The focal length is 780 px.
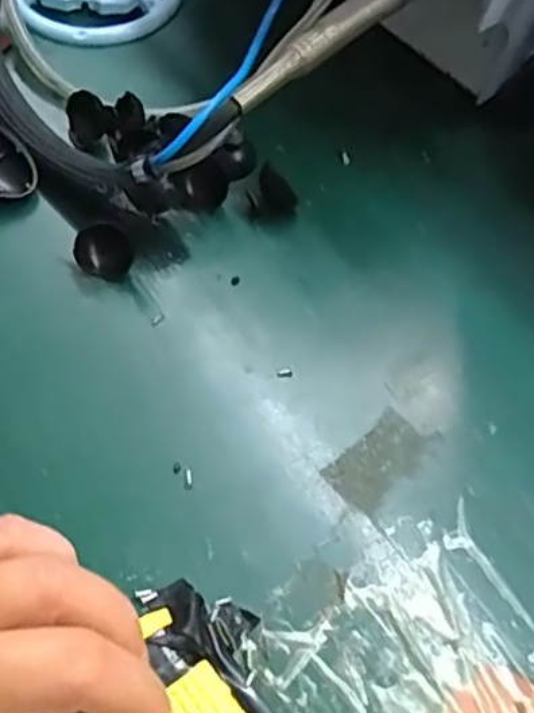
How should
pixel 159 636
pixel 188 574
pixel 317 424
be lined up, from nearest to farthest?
pixel 159 636
pixel 188 574
pixel 317 424

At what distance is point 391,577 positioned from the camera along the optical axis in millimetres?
302

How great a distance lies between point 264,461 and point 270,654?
2.91 inches

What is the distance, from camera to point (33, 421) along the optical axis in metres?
0.31

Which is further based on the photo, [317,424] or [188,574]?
[317,424]

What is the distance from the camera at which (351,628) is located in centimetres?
29.0

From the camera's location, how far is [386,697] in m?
0.28

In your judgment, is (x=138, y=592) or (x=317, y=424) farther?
(x=317, y=424)

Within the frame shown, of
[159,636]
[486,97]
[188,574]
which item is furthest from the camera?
[486,97]

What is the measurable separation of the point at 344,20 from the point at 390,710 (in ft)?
0.90

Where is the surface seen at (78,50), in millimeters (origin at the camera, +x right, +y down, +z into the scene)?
(-104, -167, 421)

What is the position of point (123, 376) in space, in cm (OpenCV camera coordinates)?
(-6.2, 0.9, 32.6)

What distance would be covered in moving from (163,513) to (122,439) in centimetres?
3.5

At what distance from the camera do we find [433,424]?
33.6cm

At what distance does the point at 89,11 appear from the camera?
430mm

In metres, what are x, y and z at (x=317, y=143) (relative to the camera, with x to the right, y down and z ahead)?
(0.024, -0.108, 0.407)

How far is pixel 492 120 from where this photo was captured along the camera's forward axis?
426 mm

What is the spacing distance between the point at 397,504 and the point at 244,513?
61mm

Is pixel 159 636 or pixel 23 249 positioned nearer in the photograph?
pixel 159 636

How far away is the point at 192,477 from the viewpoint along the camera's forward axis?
308 millimetres

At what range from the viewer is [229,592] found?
0.29 m

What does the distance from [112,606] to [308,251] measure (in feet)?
0.73

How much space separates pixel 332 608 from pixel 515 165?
25.1cm
